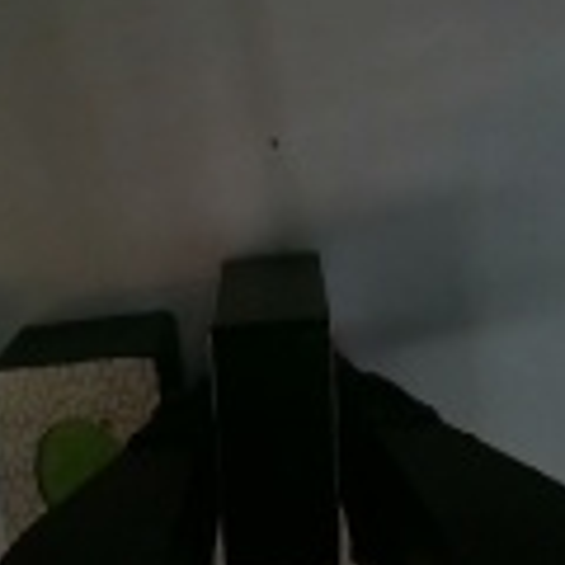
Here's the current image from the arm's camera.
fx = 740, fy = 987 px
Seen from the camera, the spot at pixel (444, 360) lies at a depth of 16 centimeters.
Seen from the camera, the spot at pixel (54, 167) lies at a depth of 16 centimeters.
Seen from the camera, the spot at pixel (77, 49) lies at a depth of 15 centimeters.
